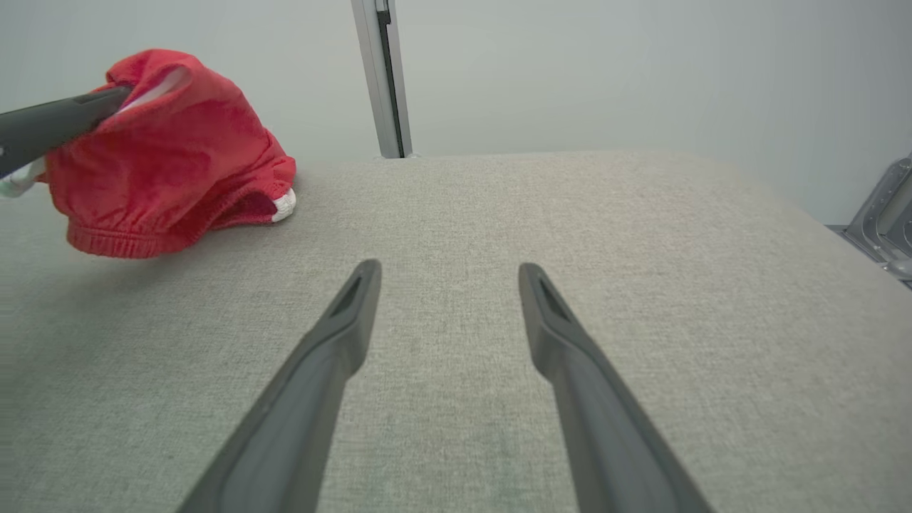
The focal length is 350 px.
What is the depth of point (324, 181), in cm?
35.1
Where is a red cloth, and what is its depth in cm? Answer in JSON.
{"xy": [179, 172], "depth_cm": 21.1}
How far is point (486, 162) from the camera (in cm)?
37.2
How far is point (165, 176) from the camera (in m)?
0.207
